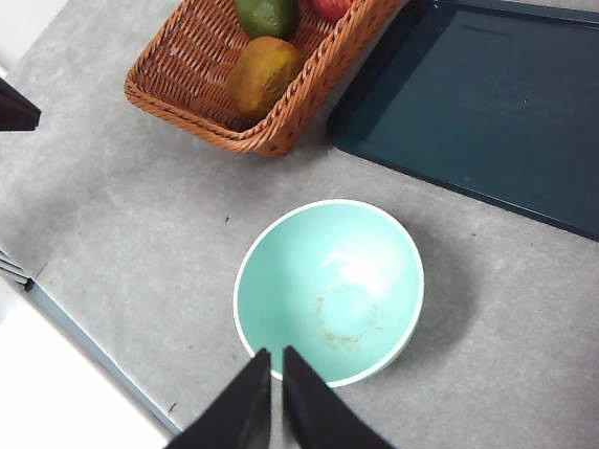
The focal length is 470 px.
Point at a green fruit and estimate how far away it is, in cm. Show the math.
Position in the image: (266, 16)
Edge pixels: (239, 20), (298, 20)
Apparent span = 298 − 239 = 59 px
Real span ≈ 5.5 cm
Distance from the camera = focal length × real span ÷ apparent span = 470 × 5.5 ÷ 59 = 43.8 cm
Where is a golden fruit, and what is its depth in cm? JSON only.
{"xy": [263, 74], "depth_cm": 38.5}
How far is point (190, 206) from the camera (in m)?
0.43
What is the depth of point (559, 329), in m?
0.28
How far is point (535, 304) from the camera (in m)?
0.29
